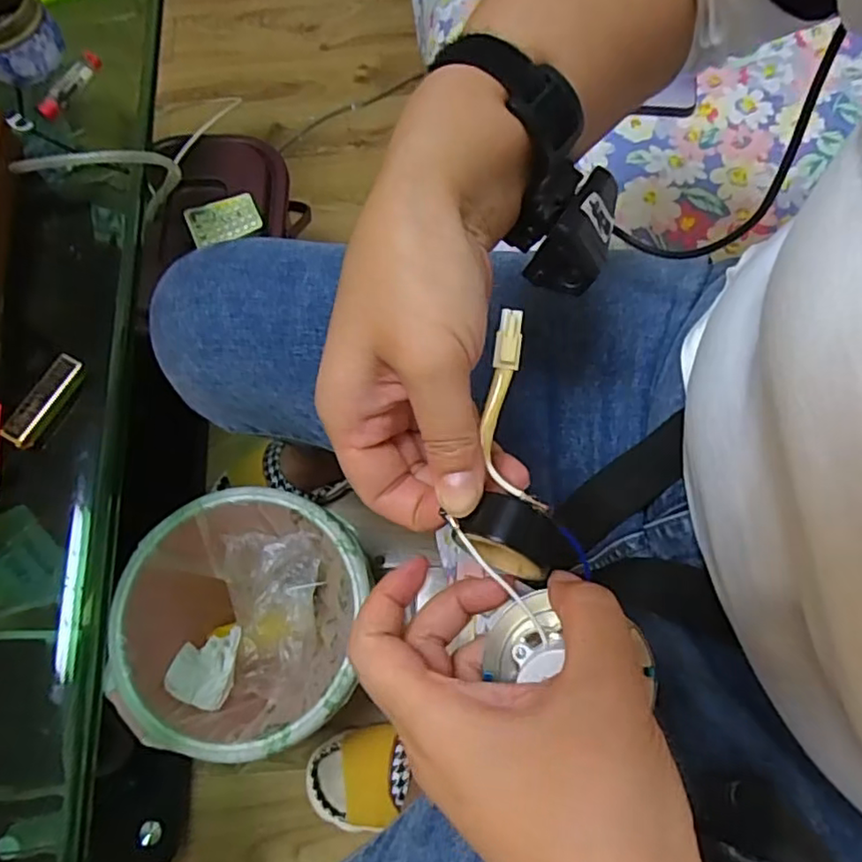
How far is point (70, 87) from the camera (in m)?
0.61
